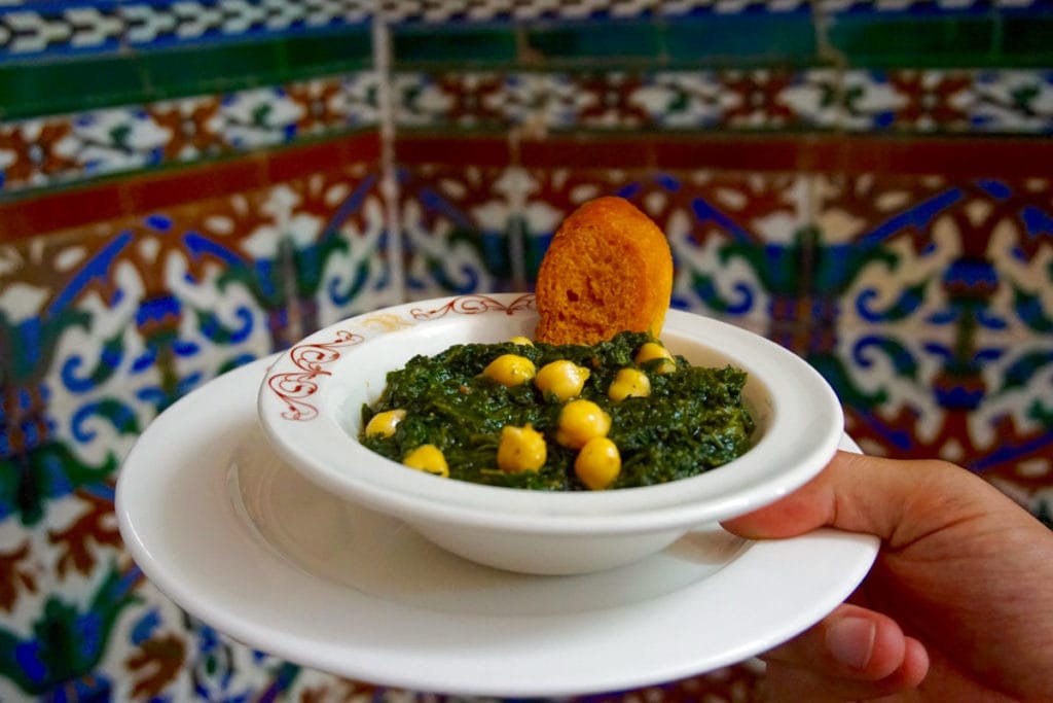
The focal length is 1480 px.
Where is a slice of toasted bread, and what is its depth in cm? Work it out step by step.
Position in the image: (604, 275)
Edge pixels: (554, 343), (647, 216)
Apparent size = sqrt((647 - 554)^2 + (343 - 216)^2) = 157 px
True size ≈ 4.9 cm
Depth = focal length * true size / apparent size = 1480 * 4.9 / 157 = 46.2 cm
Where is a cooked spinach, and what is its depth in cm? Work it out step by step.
Position in the image: (639, 424)
Edge pixels: (363, 408), (752, 421)
Apparent size = sqrt((752 - 363)^2 + (421 - 408)^2) = 389 px
True size ≈ 10.8 cm
Depth = focal length * true size / apparent size = 1480 * 10.8 / 389 = 41.1 cm
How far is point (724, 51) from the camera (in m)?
0.61
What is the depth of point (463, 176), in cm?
68.9
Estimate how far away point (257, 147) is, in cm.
62.5
